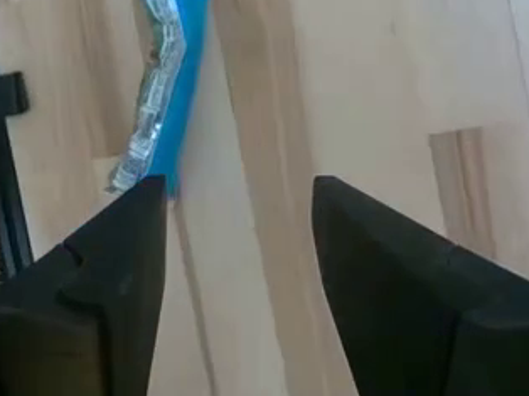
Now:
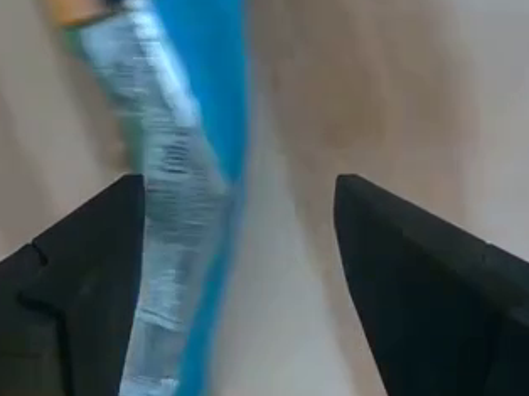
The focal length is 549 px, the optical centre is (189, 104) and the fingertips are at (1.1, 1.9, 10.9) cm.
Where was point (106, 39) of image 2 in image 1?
out of view
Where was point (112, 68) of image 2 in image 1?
[152, 3]
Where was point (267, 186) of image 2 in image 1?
[212, 66]
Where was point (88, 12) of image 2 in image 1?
out of view
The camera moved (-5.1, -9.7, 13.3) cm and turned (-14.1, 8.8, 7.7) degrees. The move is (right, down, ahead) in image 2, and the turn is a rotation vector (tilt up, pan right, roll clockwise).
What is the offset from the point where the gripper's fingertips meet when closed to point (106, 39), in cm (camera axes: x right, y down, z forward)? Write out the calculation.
Same point in image 1: out of view, so can't triangulate
Depth ≈ 9.7 cm
Right of the camera = (x - centre x) · depth / focal length = (106 - 189) · 9.7 / 549 = -1.5 cm
Down from the camera = (y - centre y) · depth / focal length = (39 - 104) · 9.7 / 549 = -1.1 cm
Offset = (right, down, depth) - fingertips = (-1.5, -1.1, 9.7) - (1.1, 1.9, 10.9) = (-2.6, -3.0, -1.2) cm
Would the fingertips close on that exact spot? no
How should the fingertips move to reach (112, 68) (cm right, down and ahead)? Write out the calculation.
Same point in image 1: (152, 3)
Lens distortion: small
With the camera's turn undone = (152, 3) rotated by (14.1, -8.8, -7.7) degrees = (34, -138)
Shift in y = -138 - 68 = -206 px
Pixels from centre = -138 - 104 = -242 px
Depth = (focal length · move down - pixels from centre · move ahead) / shift = (549 · (-9.7) - (-242) · 13.3) / (-206) = (-5325.3 - (-3218.6)) / (-206) = -2106.7 / (-206) = 10.2 cm
Right of the camera = (x - centre x) · depth / focal length = (112 - 189) · 10.2 / 549 = -1.4 cm
Down from the camera = (y - centre y) · depth / focal length = (68 - 104) · 10.2 / 549 = -0.7 cm
Offset = (right, down, depth) - fingertips = (-1.4, -0.7, 10.2) - (1.1, 1.9, 10.9) = (-2.5, -2.6, -0.7) cm
Would the fingertips close on that exact spot? no
